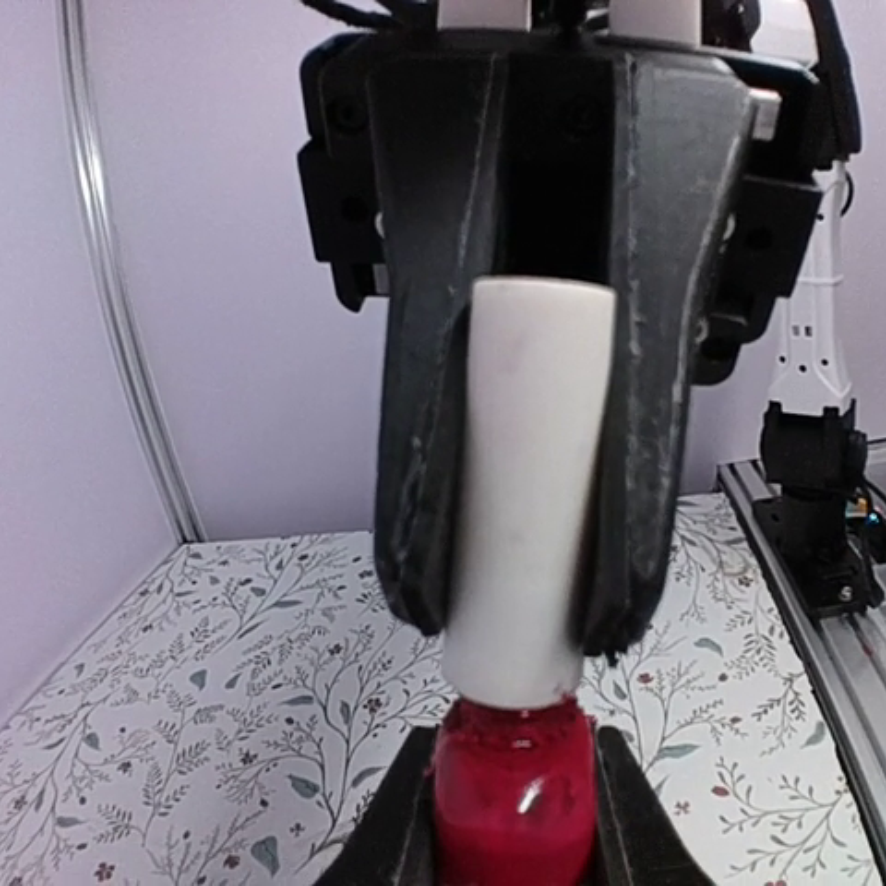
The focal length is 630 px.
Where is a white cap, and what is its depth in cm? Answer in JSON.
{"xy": [539, 333], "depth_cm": 5.8}
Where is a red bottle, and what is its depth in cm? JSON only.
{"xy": [514, 770], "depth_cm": 6.3}
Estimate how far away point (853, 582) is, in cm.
45.6
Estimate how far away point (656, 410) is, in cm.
6.1
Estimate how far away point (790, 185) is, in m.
0.102
